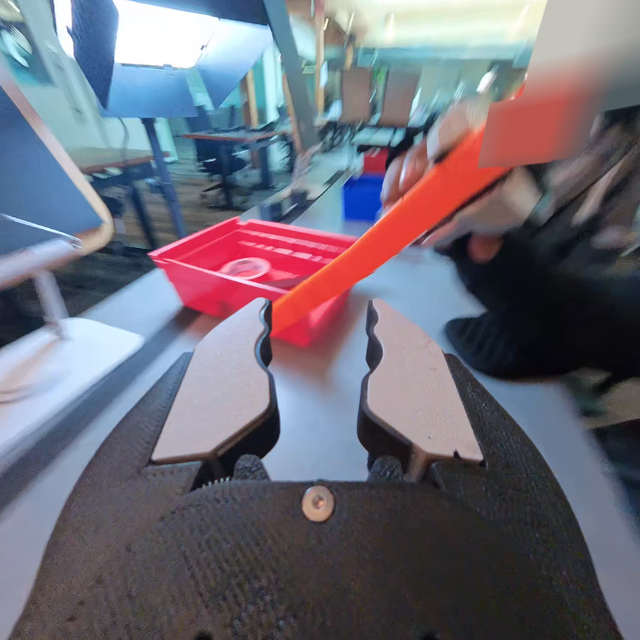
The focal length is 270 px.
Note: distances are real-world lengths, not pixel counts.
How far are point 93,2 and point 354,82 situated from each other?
226.0cm

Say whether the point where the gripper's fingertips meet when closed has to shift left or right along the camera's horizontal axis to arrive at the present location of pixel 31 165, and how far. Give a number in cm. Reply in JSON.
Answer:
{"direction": "left", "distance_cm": 33.1}

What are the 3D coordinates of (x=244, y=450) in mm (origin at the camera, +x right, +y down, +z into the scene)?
(-19, 33, 67)

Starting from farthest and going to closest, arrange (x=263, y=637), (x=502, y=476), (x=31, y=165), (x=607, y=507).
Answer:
1. (x=31, y=165)
2. (x=607, y=507)
3. (x=502, y=476)
4. (x=263, y=637)

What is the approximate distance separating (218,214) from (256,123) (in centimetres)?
275.0

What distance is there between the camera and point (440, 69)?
4.565m

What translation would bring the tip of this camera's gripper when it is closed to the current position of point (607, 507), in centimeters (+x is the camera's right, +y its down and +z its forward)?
(27.6, 18.9, 11.3)

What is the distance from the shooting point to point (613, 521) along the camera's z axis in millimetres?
249

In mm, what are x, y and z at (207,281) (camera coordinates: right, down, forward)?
(-172, -59, 410)

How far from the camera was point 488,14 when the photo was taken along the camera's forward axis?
409.4 centimetres

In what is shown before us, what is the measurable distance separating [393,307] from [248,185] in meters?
4.342

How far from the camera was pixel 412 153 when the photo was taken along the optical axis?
15.9 centimetres

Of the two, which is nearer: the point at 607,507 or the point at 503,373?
the point at 607,507

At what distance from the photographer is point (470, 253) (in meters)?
0.246

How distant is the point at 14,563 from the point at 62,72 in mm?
5860

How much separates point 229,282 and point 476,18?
6481 millimetres

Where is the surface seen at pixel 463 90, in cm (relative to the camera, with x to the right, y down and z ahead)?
(237.6, -380.9, 445.6)

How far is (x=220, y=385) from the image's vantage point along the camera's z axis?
7.9cm

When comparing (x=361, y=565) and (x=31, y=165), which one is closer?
(x=361, y=565)

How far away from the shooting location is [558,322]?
0.293 metres

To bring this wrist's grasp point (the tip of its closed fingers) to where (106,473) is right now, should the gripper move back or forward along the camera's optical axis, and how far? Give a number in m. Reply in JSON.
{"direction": "back", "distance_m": 0.087}

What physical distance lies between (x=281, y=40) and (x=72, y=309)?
180.5 cm

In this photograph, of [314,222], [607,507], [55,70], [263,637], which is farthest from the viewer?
[55,70]

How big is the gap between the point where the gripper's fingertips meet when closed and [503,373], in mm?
352

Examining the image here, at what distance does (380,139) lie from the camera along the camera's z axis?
250.0 cm

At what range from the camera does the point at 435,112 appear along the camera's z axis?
3.964 m

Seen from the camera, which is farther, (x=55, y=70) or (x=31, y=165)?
(x=55, y=70)
